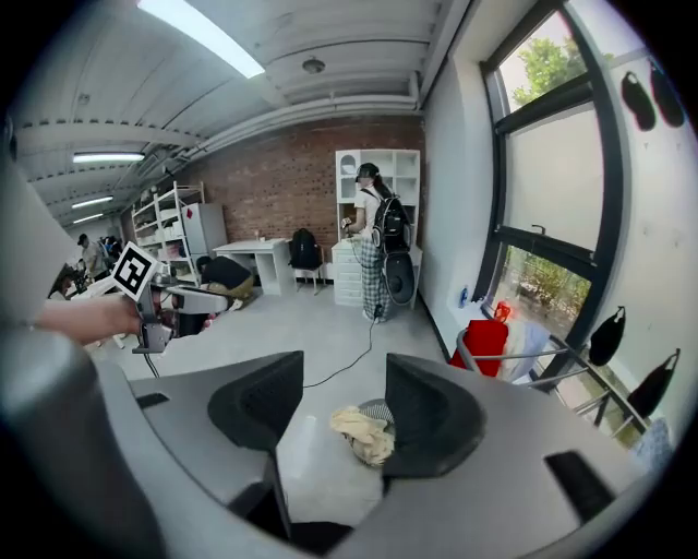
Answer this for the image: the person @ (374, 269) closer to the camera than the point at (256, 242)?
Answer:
yes
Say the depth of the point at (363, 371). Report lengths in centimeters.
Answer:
I'd say 120.7 centimeters.
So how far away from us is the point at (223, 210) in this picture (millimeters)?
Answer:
Close to 2630 millimeters.
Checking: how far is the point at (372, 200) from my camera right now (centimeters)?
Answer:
Maybe 132.1 centimeters.
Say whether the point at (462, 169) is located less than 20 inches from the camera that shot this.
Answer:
no
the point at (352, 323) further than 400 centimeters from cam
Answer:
no
